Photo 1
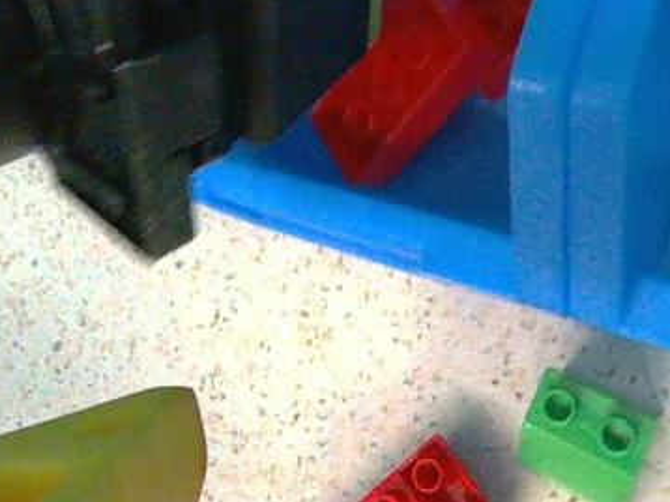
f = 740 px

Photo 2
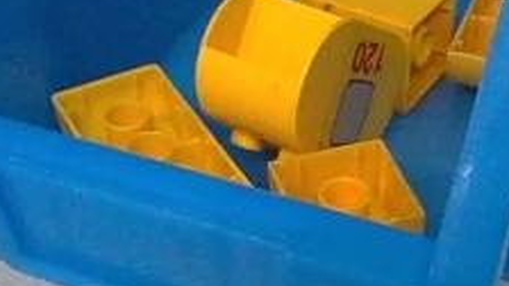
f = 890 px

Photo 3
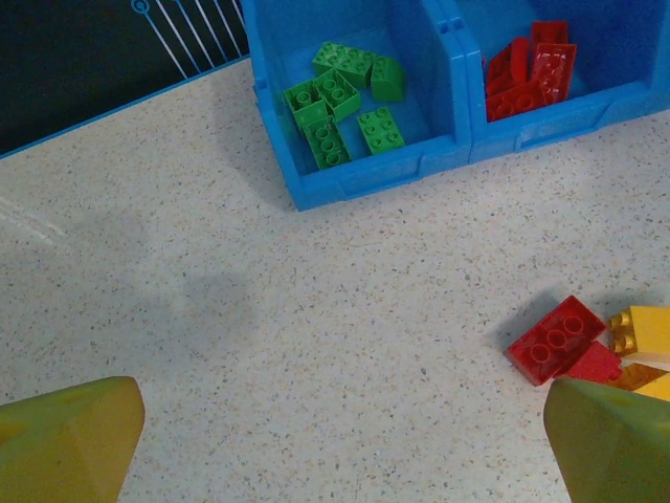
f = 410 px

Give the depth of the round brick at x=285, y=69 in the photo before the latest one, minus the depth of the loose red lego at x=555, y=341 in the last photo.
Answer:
-6.6 centimeters
